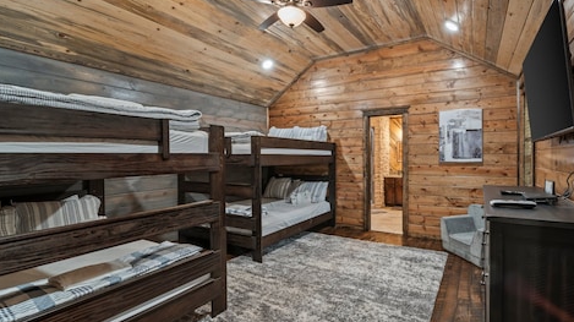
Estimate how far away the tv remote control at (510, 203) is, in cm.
150.2
